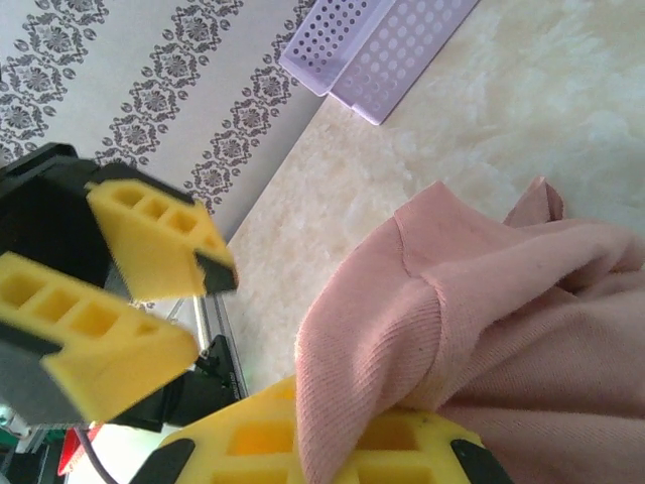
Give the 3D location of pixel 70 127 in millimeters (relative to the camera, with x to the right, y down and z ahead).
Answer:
(-359, -169, 558)

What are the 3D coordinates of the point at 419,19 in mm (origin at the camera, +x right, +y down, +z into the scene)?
(101, -237, 411)

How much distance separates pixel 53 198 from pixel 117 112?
1.620 feet

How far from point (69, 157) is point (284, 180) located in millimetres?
450

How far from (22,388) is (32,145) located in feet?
1.876

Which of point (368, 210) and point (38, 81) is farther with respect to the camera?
point (38, 81)

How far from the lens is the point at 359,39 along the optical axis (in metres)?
0.610

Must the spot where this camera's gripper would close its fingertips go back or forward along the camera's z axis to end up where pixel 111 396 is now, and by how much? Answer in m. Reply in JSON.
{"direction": "forward", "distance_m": 0.022}

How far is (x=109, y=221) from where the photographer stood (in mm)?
154

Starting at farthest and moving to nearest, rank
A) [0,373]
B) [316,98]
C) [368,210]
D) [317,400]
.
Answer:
1. [316,98]
2. [368,210]
3. [0,373]
4. [317,400]

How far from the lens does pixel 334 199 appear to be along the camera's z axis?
482mm

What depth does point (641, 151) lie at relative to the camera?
238mm

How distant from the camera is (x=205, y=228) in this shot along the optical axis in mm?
158

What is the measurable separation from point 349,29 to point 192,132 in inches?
11.60

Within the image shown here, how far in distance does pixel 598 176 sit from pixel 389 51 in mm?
257

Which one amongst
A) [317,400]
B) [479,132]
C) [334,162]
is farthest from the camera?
[334,162]

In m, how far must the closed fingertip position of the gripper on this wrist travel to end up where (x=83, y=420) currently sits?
0.079

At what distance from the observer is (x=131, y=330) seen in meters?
0.115

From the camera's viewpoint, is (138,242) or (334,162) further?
(334,162)

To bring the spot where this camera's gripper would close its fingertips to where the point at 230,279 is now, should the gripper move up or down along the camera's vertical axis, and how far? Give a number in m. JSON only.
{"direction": "up", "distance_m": 0.022}

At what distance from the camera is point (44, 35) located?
1.657ft

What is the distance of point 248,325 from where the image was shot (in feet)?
1.672

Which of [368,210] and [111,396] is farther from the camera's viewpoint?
[368,210]

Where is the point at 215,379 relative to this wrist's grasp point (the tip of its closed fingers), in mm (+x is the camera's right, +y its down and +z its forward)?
(-126, 121, 369)

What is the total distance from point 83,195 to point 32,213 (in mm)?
20

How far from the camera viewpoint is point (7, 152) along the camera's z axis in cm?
54.4

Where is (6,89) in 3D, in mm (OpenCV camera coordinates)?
(-415, -206, 515)
